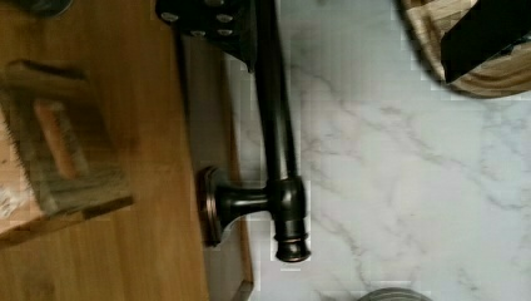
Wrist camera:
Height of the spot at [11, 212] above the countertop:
7 in
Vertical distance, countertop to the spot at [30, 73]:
7 in
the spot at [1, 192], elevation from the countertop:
7 in
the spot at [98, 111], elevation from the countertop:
5 in
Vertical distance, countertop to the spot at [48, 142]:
7 in
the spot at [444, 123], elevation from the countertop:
0 in
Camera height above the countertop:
13 in
